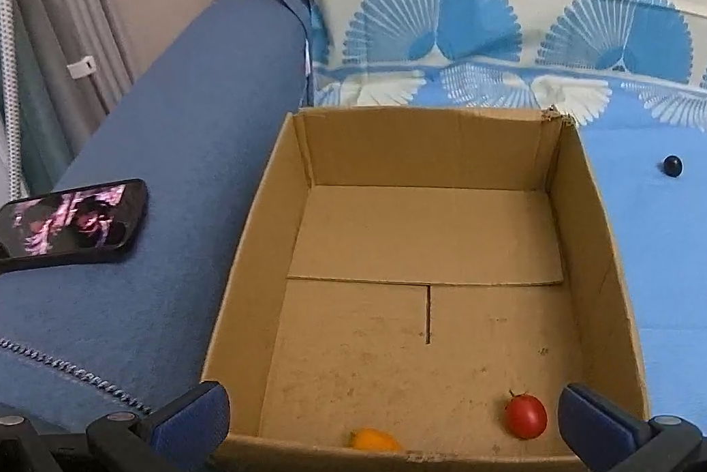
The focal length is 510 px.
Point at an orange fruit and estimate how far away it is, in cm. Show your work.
Position in the image: (368, 434)
Opposite edges: (350, 439), (396, 440)
Size in pixels = √((396 − 350)² + (440 − 439)²) = 46 px
Actual size ≈ 3.3 cm
Distance from the camera = focal length × actual size / size in pixels = 510 × 3.3 / 46 = 36.6 cm
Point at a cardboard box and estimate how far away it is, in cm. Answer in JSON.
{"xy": [424, 265], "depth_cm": 48.5}
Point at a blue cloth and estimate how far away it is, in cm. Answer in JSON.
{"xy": [99, 339], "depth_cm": 30.0}
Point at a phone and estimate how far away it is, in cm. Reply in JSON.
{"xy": [84, 225], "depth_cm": 33.4}
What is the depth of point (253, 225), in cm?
39.0
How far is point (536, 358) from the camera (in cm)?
41.4
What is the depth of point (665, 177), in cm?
58.4
